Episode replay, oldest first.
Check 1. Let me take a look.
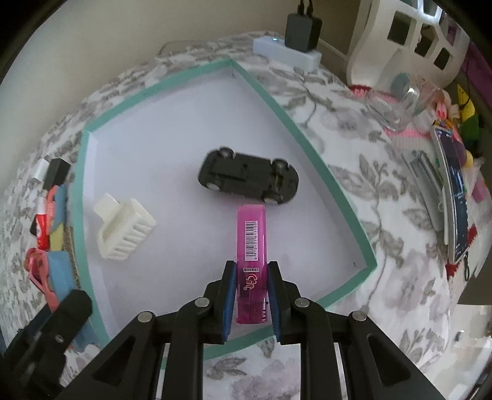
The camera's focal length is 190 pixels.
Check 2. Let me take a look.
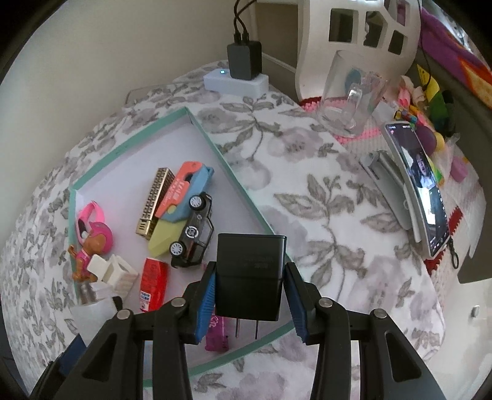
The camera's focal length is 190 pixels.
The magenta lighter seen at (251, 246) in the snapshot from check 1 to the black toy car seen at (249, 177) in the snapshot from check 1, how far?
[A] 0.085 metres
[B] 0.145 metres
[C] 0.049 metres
C
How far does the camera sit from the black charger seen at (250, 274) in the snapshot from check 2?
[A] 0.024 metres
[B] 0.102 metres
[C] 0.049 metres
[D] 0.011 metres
B
